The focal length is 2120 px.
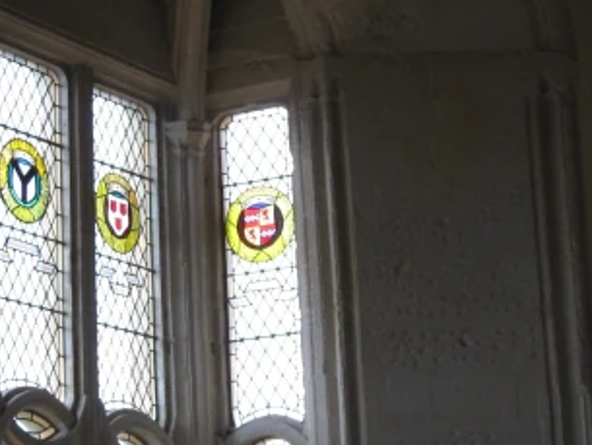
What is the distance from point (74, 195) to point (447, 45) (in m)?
2.90

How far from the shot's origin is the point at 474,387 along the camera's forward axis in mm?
10998

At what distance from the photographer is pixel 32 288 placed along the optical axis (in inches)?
500

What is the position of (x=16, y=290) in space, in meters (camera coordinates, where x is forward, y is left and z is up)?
(12.55, 1.66, -0.40)

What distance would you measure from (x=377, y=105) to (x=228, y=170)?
9.86 feet

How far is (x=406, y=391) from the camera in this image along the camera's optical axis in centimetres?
1106

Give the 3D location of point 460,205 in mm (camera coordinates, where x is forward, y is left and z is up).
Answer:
(11232, -873, 93)

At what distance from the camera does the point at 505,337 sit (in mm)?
11022

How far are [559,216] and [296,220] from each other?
2.88m

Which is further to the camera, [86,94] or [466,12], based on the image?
[86,94]

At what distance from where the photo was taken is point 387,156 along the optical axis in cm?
1139

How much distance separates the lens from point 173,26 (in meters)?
14.3

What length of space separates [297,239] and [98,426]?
6.02 feet

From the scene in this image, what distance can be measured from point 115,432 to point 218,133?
240 cm

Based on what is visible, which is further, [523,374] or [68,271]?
[68,271]

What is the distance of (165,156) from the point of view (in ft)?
46.4

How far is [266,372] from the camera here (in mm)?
13798

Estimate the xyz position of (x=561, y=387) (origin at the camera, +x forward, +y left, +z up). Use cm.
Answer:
(1093, -137, -85)

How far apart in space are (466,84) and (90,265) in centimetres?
296

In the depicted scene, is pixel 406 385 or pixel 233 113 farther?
pixel 233 113

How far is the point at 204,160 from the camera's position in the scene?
14234 mm
